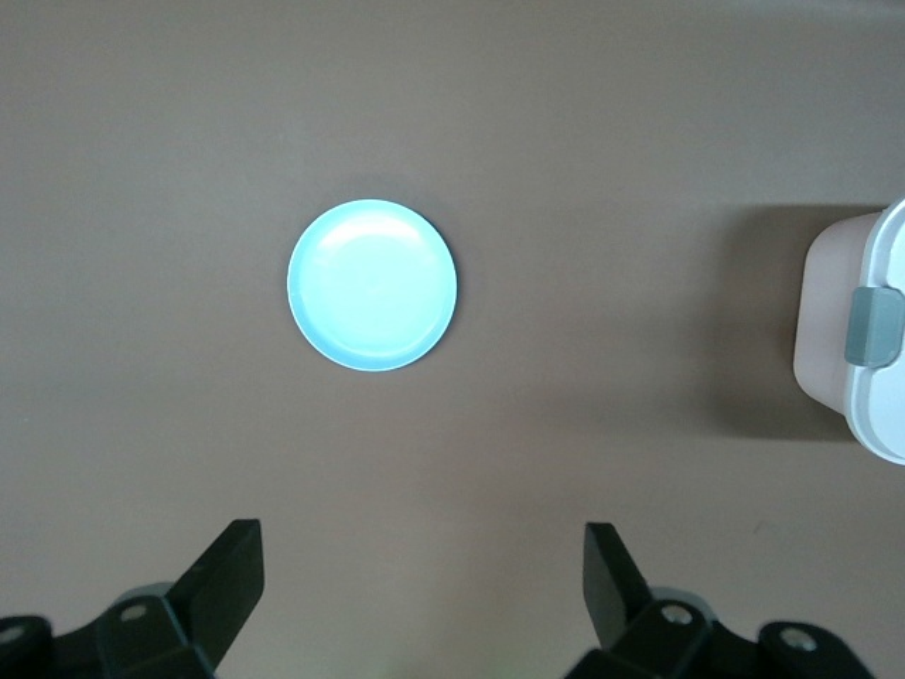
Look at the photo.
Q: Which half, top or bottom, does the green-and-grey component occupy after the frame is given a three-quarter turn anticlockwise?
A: bottom
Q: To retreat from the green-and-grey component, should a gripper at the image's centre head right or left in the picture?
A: left
